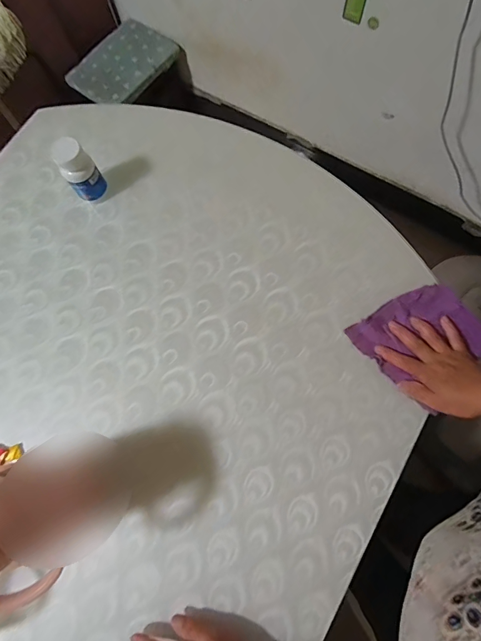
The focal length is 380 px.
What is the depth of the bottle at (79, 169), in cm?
59.9
